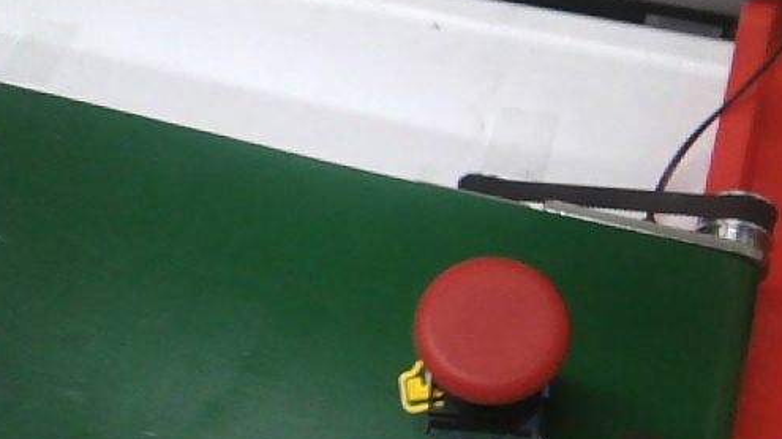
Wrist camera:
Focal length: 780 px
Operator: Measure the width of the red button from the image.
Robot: 3.8 centimetres
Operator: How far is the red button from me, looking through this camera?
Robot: 19.7 centimetres
